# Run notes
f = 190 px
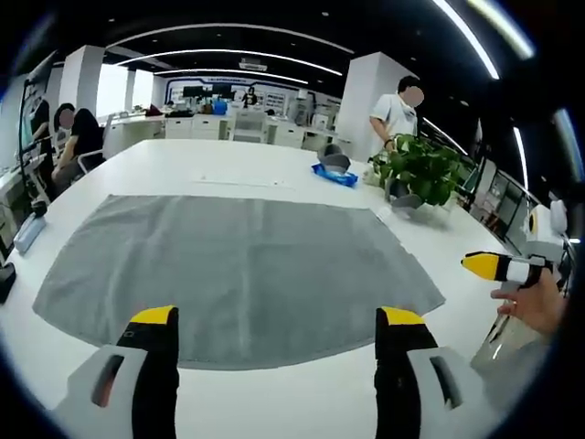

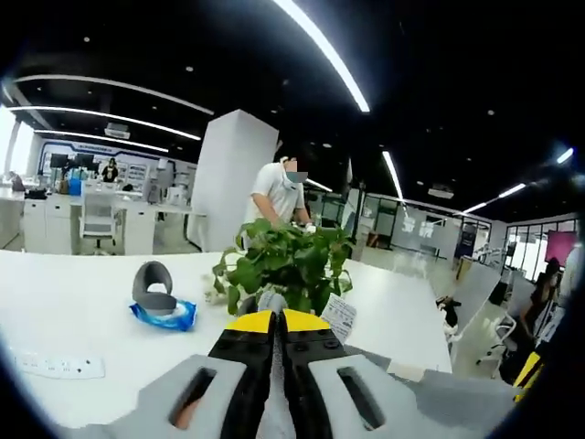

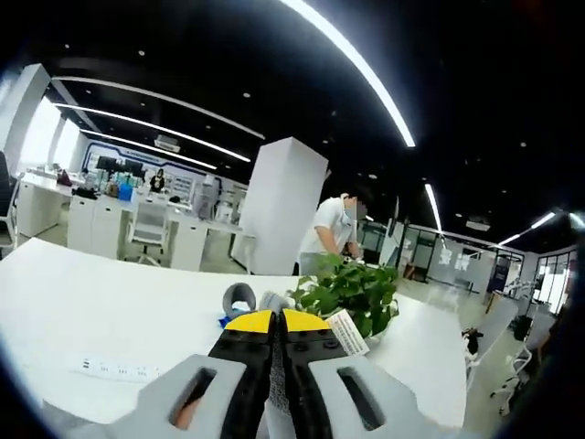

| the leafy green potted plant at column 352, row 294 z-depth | 1.7 ft. |
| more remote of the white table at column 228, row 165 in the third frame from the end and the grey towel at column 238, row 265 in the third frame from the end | The white table. |
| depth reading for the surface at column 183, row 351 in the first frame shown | 0.5 ft. |
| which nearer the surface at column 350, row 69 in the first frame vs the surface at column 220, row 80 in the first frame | The surface at column 350, row 69 in the first frame. |
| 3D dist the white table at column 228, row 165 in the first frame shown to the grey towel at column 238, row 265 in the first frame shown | 1.5 ft. |
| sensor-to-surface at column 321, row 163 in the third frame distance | 12.4 ft. |
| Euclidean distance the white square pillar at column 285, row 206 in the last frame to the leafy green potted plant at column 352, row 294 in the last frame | 9.4 ft. |
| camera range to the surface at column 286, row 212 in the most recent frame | 11.0 ft. |
